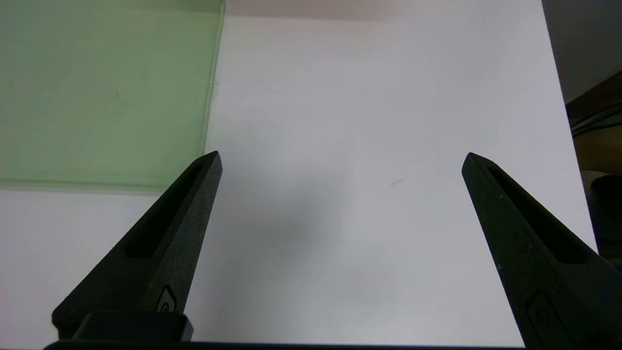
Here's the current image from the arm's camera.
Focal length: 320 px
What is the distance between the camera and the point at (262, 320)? 28.5 centimeters.
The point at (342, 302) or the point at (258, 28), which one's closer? The point at (342, 302).
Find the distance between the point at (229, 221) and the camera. 30.9 centimeters.
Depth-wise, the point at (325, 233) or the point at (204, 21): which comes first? The point at (325, 233).
